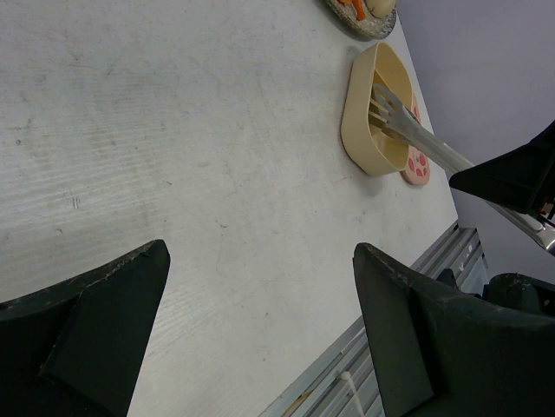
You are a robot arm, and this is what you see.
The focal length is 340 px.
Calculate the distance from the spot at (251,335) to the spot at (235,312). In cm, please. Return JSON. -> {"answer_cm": 2.6}
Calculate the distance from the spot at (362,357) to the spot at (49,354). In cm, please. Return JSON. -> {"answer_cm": 37.6}
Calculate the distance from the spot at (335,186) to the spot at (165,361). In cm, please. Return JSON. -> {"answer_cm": 26.3}
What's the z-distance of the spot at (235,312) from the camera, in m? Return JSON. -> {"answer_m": 0.278}
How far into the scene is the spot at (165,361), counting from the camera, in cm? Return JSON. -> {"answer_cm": 23.2}
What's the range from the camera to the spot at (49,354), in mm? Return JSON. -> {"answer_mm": 73}
